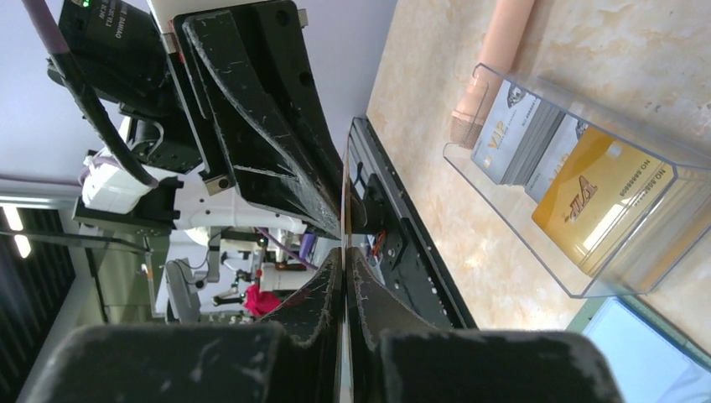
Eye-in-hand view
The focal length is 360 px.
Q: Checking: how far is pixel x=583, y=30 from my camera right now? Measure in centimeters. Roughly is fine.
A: 29 cm
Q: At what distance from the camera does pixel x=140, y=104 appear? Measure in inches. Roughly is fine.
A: 10 in
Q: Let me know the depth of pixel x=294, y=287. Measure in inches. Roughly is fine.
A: 45 in
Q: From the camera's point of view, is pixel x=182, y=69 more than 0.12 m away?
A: Yes
